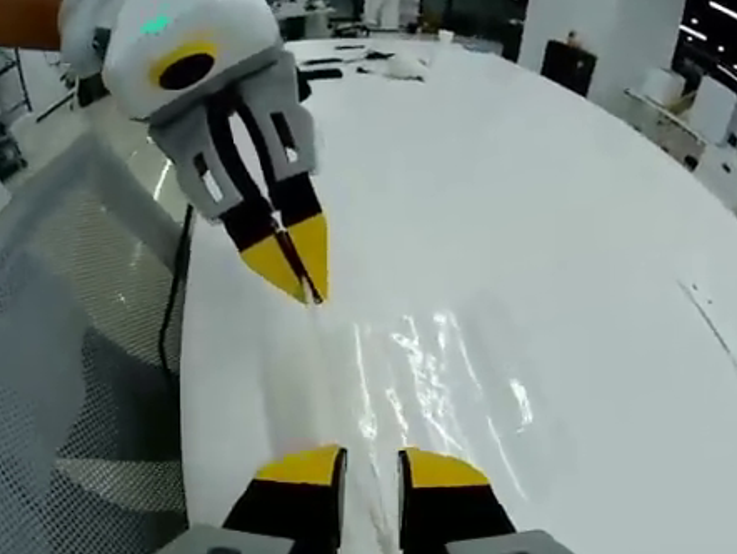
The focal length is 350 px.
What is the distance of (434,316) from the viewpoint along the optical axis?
0.963ft

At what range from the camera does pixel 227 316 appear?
28.1 cm

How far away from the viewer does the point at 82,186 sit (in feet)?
0.747

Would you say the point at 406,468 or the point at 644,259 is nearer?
the point at 406,468

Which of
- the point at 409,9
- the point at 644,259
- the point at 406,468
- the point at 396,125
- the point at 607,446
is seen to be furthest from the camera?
the point at 409,9

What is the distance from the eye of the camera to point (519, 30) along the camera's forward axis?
2.364 meters

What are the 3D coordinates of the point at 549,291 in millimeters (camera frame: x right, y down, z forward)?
(182, 14, 321)

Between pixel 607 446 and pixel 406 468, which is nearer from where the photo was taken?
pixel 406 468

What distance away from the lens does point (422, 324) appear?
287mm

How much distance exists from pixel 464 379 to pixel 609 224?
1.166 ft

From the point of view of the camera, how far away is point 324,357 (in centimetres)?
26.0

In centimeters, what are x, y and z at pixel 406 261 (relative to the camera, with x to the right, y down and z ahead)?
(3.6, -1.5, 33.8)

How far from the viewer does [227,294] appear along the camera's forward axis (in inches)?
11.68

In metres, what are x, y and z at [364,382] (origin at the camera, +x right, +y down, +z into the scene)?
(-0.003, 0.077, 0.247)

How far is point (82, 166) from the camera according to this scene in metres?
0.226

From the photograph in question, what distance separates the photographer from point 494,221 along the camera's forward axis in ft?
1.294

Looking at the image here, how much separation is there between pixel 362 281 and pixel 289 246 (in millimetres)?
142

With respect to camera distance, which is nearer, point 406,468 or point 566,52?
point 406,468

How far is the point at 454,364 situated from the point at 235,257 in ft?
0.740

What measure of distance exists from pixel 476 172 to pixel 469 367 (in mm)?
318

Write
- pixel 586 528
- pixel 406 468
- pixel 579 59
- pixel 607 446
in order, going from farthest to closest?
pixel 579 59
pixel 607 446
pixel 586 528
pixel 406 468

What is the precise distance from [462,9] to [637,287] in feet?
17.260

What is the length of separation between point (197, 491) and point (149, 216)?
0.863 feet
